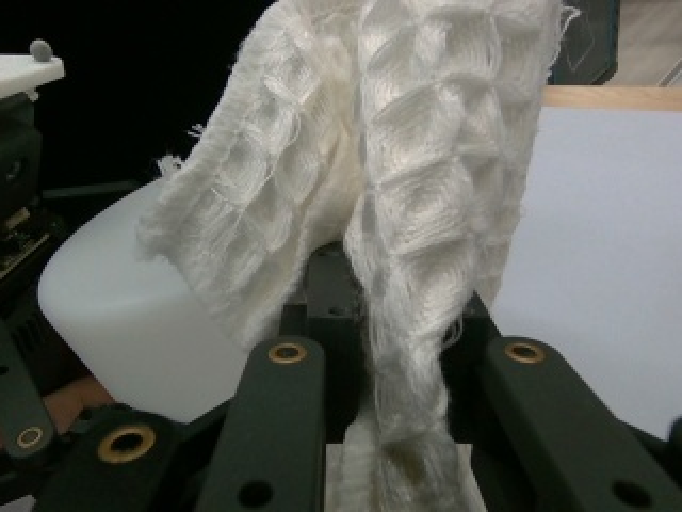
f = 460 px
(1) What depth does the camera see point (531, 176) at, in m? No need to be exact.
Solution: 0.34 m
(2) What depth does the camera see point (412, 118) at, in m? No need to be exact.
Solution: 0.08 m
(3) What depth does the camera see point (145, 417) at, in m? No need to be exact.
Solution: 0.06 m
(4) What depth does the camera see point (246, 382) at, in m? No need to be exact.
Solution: 0.07 m
